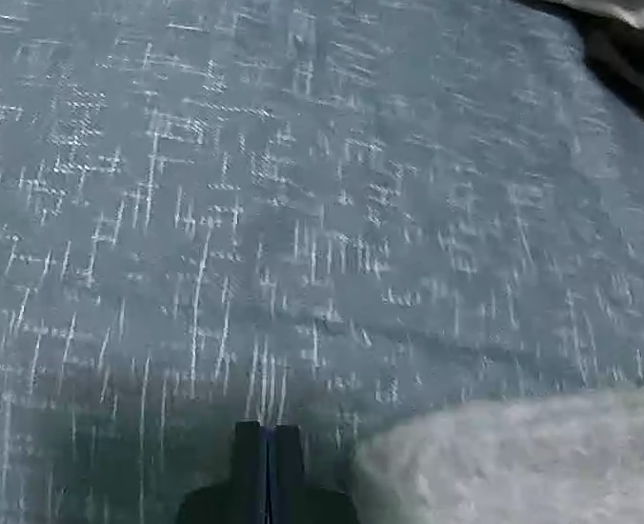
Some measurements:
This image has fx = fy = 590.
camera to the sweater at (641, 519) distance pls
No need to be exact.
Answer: 162mm.
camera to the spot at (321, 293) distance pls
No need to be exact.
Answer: 177mm.
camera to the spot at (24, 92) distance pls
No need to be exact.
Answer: 175mm.
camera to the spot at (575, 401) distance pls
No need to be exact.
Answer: 174mm.
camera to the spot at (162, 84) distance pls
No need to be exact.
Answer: 194mm.
